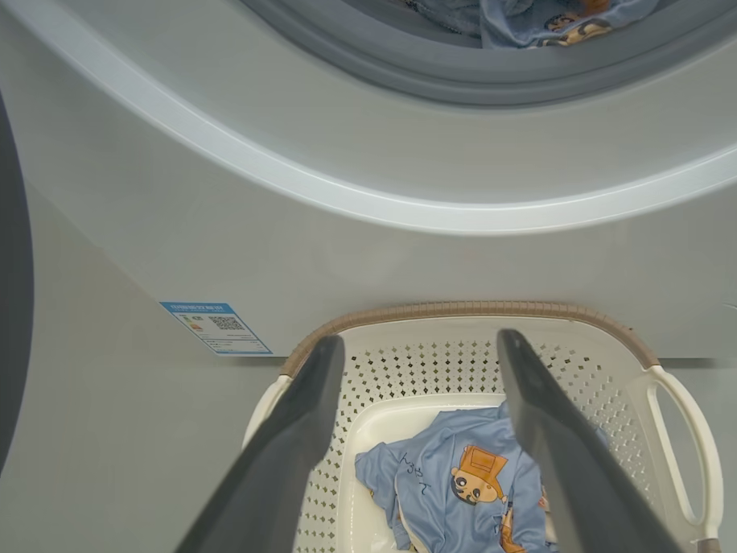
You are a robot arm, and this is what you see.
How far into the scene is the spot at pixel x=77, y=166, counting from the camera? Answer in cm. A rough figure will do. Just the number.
27

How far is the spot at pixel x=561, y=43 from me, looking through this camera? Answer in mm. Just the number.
179

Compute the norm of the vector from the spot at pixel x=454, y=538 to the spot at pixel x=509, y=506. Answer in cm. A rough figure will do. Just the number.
5

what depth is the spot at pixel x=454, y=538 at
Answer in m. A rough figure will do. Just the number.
0.32

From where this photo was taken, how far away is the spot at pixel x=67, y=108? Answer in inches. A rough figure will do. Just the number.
9

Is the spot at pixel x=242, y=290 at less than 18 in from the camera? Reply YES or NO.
YES.

